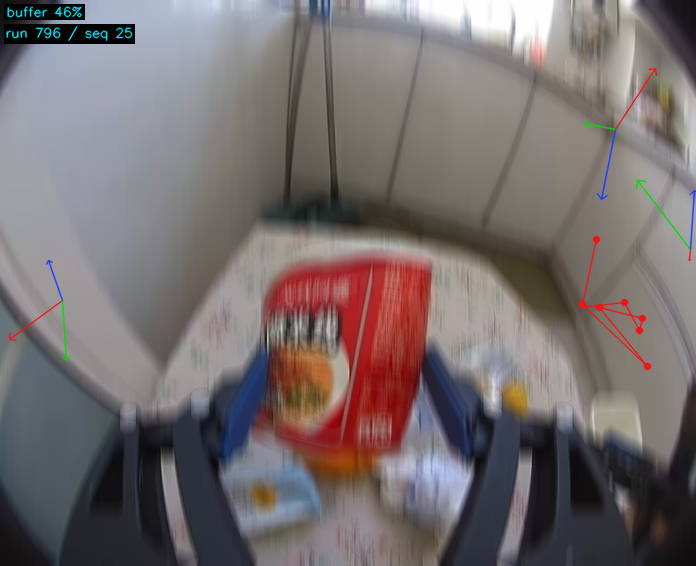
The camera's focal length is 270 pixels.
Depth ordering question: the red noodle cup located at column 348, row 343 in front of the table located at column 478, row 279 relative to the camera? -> Yes.
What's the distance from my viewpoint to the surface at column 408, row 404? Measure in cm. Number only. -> 10.1
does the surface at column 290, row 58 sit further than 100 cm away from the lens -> No.
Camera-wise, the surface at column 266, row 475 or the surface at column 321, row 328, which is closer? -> surface at column 321, row 328
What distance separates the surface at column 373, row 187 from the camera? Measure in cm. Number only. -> 95.0
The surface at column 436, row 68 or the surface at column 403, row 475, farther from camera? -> surface at column 436, row 68
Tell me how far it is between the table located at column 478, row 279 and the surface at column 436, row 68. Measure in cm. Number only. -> 67.9
